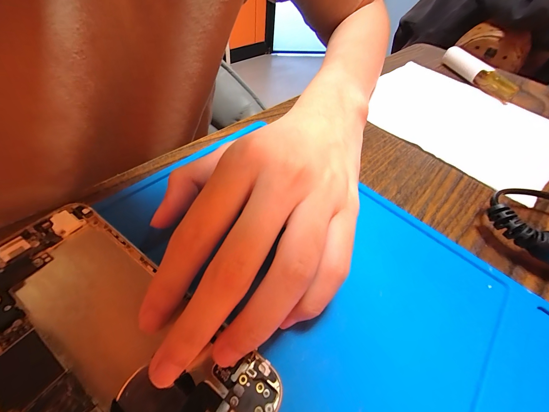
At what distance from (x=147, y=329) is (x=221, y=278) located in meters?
0.04

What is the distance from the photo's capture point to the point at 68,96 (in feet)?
0.55

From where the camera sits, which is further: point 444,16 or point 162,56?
point 444,16

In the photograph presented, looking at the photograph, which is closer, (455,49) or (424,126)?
(455,49)

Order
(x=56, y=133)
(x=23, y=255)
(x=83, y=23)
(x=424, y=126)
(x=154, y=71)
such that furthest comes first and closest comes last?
1. (x=424, y=126)
2. (x=154, y=71)
3. (x=56, y=133)
4. (x=83, y=23)
5. (x=23, y=255)

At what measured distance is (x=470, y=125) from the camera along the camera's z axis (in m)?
0.38

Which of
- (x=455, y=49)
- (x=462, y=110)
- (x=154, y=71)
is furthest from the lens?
(x=462, y=110)

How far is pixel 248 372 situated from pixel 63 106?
0.698 ft

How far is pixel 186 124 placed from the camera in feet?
0.77

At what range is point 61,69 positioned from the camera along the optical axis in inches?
6.28

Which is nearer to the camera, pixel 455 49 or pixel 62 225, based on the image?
pixel 62 225

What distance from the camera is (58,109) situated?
0.567ft

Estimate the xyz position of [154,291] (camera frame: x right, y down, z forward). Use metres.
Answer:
(-0.047, 0.034, 0.093)

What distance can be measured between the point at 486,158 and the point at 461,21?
65.2 centimetres

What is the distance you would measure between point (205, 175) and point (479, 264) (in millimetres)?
153

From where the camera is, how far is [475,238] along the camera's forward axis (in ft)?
0.47

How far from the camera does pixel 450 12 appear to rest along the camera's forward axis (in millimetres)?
759

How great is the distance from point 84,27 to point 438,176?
25.6 centimetres

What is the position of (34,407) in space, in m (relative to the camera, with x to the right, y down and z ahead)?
(-0.079, 0.067, 0.079)

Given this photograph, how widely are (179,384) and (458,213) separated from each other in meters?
0.18

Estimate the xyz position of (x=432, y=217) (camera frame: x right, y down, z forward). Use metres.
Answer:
(0.100, 0.007, 0.150)

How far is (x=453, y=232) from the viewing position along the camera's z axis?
0.14 m

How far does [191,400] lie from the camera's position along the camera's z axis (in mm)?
85
